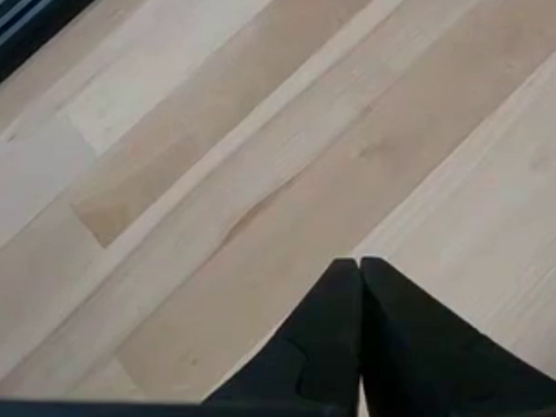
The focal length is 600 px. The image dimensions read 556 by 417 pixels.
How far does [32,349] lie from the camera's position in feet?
1.010

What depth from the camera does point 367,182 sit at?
291mm

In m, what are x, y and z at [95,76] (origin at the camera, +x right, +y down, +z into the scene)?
(-0.111, -0.080, 0.365)

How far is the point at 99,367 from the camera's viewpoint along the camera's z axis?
0.294 meters

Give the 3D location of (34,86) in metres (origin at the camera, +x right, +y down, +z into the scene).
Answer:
(-0.152, -0.077, 0.375)

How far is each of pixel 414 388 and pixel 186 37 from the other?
322mm

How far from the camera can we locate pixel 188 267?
0.985ft

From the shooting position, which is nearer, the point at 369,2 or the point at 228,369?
the point at 228,369

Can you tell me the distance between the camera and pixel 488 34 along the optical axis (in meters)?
0.303

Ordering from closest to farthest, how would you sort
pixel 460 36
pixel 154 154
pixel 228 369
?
1. pixel 228 369
2. pixel 460 36
3. pixel 154 154

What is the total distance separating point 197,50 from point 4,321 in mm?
182

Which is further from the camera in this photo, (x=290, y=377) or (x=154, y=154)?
(x=154, y=154)

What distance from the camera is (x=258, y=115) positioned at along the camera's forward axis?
32.2cm

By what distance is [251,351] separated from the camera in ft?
0.905

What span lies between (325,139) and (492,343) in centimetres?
24.0

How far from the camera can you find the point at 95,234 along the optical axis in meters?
0.323

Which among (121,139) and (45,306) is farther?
(121,139)

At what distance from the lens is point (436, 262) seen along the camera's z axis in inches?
10.51

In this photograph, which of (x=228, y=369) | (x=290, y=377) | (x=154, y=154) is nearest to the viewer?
(x=290, y=377)

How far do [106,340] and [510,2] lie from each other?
0.268 m

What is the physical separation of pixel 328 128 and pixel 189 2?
5.20 inches

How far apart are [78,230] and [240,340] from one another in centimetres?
11.2

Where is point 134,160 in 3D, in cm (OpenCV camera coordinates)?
(-7.9, -2.7, 33.4)
